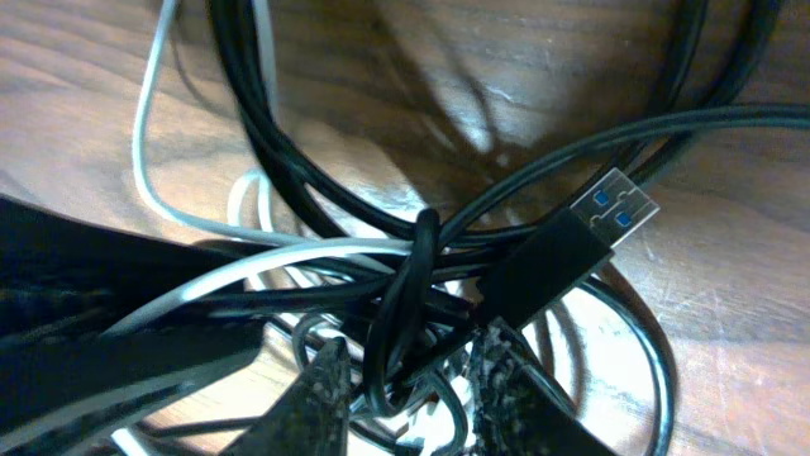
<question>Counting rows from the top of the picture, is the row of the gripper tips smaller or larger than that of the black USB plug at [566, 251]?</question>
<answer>larger</answer>
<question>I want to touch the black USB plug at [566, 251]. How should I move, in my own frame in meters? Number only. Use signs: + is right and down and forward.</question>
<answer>0.036, -0.029, 0.008</answer>
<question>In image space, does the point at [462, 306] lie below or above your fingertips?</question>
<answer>above</answer>
